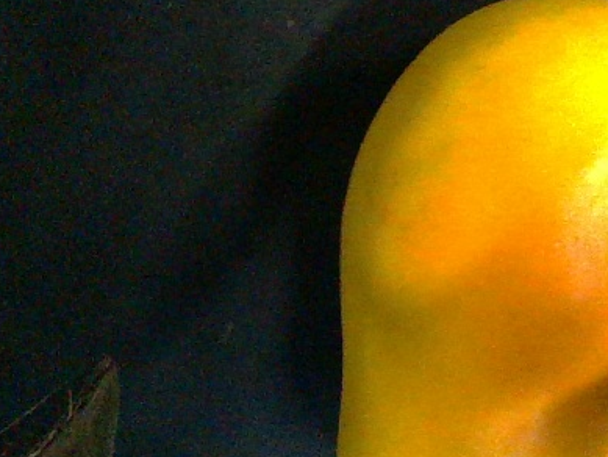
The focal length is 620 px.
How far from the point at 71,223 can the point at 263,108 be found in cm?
5.8

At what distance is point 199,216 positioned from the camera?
0.156 meters

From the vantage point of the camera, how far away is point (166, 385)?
162 mm

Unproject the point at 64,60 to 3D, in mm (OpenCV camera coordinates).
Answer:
(-60, -42, 158)

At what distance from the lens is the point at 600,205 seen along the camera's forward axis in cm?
8.9

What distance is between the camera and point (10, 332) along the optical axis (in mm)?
168

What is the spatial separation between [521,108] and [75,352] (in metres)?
0.129

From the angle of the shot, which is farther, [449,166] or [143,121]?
[143,121]

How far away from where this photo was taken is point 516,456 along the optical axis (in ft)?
0.311

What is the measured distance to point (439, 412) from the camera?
0.097 m

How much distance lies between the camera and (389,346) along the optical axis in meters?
0.101

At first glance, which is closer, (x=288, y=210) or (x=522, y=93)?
(x=522, y=93)

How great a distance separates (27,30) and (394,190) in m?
0.112

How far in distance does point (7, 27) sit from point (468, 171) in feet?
0.417

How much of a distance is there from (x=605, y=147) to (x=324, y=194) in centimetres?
7.2

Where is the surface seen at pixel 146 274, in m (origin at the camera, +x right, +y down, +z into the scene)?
(-0.040, 0.012, 0.160)

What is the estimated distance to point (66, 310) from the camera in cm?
16.4

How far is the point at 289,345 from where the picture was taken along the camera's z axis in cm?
15.5

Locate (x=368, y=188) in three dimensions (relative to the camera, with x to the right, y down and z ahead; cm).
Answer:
(1.1, -0.7, 10.3)

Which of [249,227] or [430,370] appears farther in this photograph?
[249,227]
